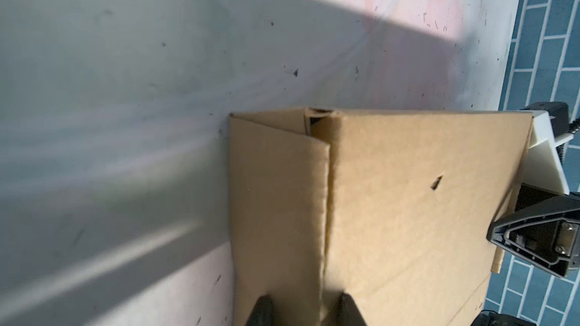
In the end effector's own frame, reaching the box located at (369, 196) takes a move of 22 mm to the right, 36 mm up and 10 mm forward.
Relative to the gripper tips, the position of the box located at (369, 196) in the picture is higher.
